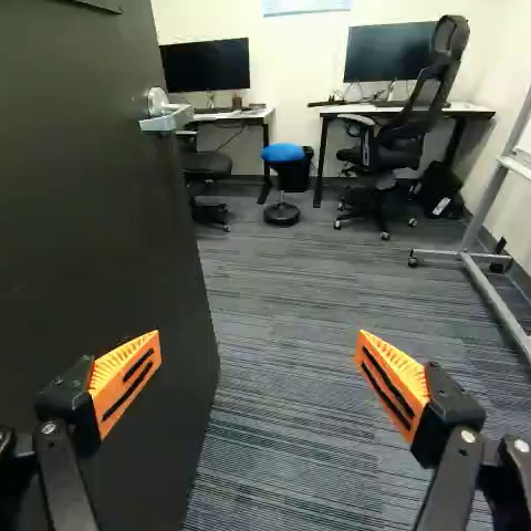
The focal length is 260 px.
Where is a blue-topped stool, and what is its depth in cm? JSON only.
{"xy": [290, 159], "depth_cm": 190.9}
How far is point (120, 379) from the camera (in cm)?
14.1
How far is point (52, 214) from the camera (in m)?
0.287
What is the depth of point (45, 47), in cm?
26.7
